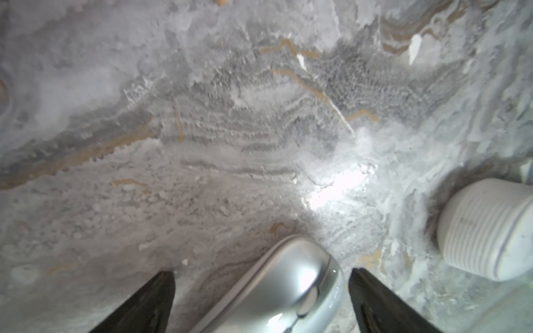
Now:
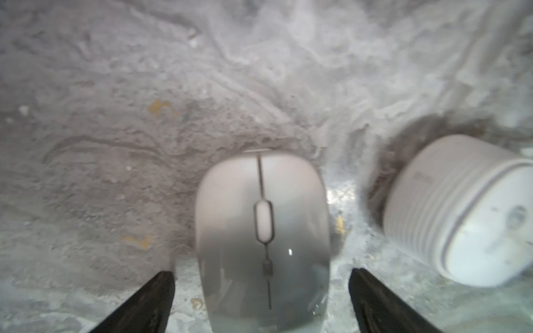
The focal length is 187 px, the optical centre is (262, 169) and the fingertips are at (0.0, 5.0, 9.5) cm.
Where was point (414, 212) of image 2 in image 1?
[469, 246]
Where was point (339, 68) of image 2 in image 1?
[391, 162]
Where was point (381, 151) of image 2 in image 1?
[427, 201]
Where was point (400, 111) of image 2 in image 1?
[435, 172]
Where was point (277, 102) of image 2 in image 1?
[353, 197]
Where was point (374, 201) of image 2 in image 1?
[427, 235]
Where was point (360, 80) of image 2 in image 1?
[405, 164]
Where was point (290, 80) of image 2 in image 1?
[360, 180]
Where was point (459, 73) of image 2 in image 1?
[469, 136]
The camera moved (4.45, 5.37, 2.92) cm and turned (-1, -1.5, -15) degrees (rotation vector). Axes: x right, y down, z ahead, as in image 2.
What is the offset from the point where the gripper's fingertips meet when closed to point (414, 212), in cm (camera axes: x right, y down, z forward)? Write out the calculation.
Match in image 1: (469, 246)
Lens distortion: small
With the camera's turn undone = (469, 246) rotated by (1, 1.5, 15) degrees = (451, 297)
Disparity in y = 297 - 212 = 85 px
Pixels from centre = 297 - 169 = 128 px
Depth = (focal length · move down - pixels from centre · move ahead) / disparity = (187 · 5.37 - 128 · 2.92) / 85 = (1004.19 - 373.76) / 85 = 630.43 / 85 = 7.4 cm
Right of the camera = (x - centre x) · depth / focal length = (414 - 262) · 7.4 / 187 = 6.0 cm
Down from the camera = (y - centre y) · depth / focal length = (212 - 169) · 7.4 / 187 = 1.7 cm
From the fingertips = (right, down, depth) - fingertips = (6.0, 1.7, 7.4) - (0.0, 5.0, 9.5) = (6.0, -3.3, -2.1) cm
Would the fingertips close on that exact spot? no
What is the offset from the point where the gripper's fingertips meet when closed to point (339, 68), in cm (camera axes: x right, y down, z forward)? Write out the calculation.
Match in image 1: (391, 162)
Lens distortion: small
With the camera's turn undone = (391, 162) rotated by (1, 1.5, 15) degrees = (396, 193)
Disparity in y = 193 - 68 = 125 px
Pixels from centre = 193 - 169 = 24 px
Depth = (focal length · move down - pixels from centre · move ahead) / disparity = (187 · 5.37 - 24 · 2.92) / 125 = (1004.19 - 70.08) / 125 = 934.11 / 125 = 7.5 cm
Right of the camera ≈ 3.1 cm
Down from the camera ≈ -3.8 cm
From the fingertips = (right, down, depth) - fingertips = (3.1, -3.8, 7.5) - (0.0, 5.0, 9.5) = (3.1, -8.8, -2.0) cm
Would the fingertips close on that exact spot? no
